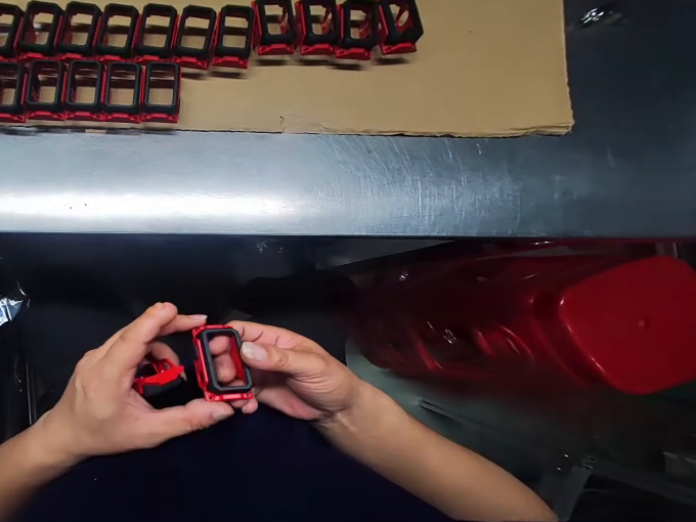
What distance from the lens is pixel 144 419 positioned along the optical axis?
0.15 m

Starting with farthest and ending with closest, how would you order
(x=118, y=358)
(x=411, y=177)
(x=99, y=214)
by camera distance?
(x=411, y=177), (x=99, y=214), (x=118, y=358)

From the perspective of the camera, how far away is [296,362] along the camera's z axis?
0.21 meters

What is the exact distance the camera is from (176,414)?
0.16 m

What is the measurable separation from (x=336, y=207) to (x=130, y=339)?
237 mm

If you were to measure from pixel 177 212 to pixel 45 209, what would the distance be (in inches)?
4.44

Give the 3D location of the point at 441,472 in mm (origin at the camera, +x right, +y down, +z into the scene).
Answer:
(64, 201, 277)

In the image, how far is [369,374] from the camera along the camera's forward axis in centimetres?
127.1

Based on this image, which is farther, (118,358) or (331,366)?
(331,366)

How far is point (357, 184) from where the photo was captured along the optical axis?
344 mm

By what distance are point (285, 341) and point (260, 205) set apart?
0.510 feet

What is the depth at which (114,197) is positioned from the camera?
232mm

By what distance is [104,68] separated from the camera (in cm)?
22.4

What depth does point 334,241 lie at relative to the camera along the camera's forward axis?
3.636 feet

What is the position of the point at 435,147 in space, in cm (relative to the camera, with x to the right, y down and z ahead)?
(6.6, -13.4, 38.9)

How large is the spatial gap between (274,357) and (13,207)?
10.19 inches

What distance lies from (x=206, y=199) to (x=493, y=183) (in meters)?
0.26

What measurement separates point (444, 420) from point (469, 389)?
176 mm

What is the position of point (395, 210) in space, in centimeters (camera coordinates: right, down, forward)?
(3.6, -5.9, 35.9)

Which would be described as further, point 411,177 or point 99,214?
point 411,177

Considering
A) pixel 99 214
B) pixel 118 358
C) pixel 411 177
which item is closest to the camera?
pixel 118 358

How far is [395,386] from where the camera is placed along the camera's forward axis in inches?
52.32
